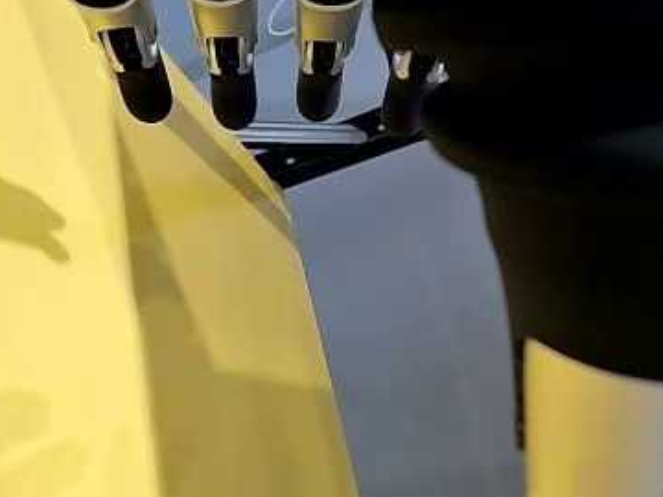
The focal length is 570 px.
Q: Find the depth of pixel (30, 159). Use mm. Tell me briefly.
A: Depth: 188mm.
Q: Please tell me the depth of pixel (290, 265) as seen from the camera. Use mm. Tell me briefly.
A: 523mm, roughly.
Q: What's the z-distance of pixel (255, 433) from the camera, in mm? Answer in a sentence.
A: Its depth is about 304mm.
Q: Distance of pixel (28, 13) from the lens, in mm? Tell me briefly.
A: 217mm, roughly.
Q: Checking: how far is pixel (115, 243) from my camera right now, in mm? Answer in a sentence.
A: That's 228mm.
